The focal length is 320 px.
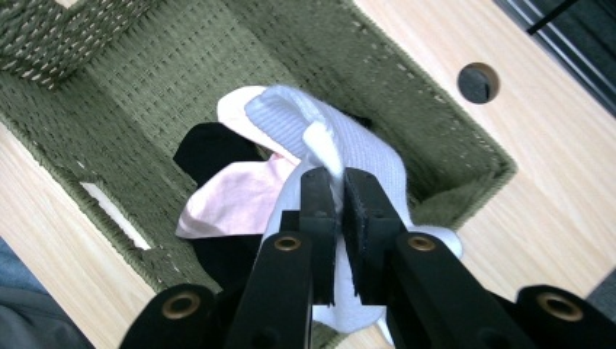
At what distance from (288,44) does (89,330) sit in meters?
0.39

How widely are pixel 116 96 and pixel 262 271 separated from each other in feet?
1.23

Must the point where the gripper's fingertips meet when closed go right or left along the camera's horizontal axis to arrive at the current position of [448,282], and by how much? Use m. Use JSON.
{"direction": "right", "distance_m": 0.017}

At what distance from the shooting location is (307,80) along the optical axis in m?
0.36

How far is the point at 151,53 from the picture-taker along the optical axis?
360mm

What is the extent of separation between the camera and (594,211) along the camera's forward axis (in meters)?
0.35

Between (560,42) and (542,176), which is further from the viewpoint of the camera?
(560,42)

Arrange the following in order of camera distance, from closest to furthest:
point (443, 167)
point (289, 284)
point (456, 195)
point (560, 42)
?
point (289, 284), point (456, 195), point (443, 167), point (560, 42)

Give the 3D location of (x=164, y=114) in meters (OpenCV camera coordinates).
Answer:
(-0.160, -0.067, 0.354)

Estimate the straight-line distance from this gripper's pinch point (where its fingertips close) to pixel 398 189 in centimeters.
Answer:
5.9

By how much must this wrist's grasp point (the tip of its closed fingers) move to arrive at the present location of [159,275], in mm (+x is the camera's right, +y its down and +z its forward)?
(-122, 71, 128)

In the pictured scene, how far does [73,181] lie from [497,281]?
42.0 cm

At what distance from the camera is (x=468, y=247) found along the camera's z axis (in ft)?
1.14

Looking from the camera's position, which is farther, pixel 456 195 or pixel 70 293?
pixel 70 293

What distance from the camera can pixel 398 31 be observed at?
369 mm

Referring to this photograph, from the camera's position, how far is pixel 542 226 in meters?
0.35

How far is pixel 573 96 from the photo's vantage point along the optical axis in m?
0.36

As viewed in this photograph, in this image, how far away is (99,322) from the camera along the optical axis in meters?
0.34

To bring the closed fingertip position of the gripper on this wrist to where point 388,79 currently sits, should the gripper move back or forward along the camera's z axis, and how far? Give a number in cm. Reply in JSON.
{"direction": "forward", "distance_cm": 16.8}

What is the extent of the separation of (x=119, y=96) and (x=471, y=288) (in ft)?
1.31

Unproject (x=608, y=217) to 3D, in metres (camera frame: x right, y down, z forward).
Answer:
(0.337, 0.049, 0.352)

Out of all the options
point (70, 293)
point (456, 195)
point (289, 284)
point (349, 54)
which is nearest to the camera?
point (289, 284)

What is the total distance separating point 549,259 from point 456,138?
0.21 m

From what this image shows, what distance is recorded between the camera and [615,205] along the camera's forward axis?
0.35 metres

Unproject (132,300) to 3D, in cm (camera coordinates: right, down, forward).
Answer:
(-19.2, 13.9, 34.5)

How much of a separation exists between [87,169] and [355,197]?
28.6 centimetres
